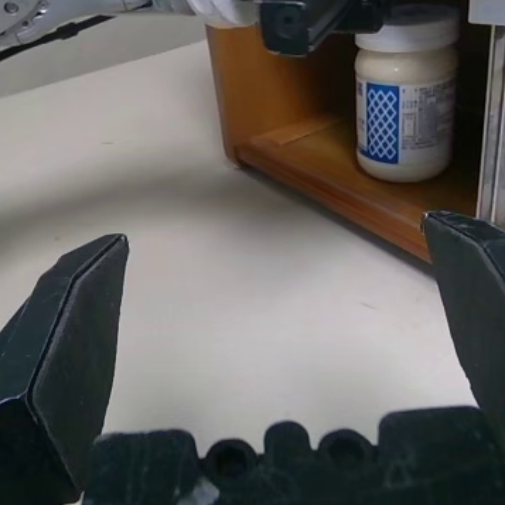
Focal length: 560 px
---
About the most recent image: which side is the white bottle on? right
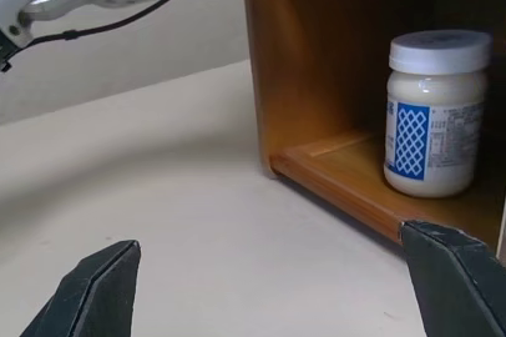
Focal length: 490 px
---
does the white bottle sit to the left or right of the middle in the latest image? right
